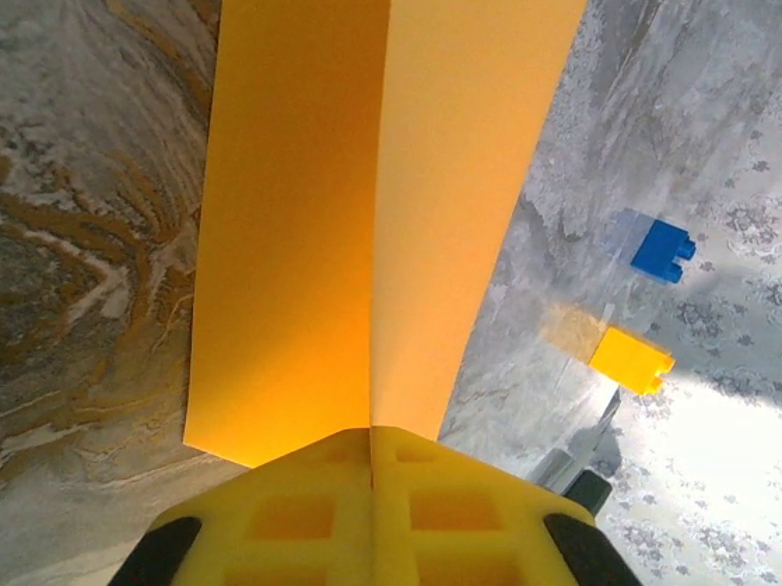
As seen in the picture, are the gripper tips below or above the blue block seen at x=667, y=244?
In the picture, the gripper tips are below the blue block seen at x=667, y=244.
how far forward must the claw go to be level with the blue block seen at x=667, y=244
The gripper's remaining advance to be level with the blue block seen at x=667, y=244 is 8.9 inches.
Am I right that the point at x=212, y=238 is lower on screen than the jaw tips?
No.
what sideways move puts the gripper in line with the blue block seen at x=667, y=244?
The lateral move that lines the hand up with the blue block seen at x=667, y=244 is 7.0 inches right.
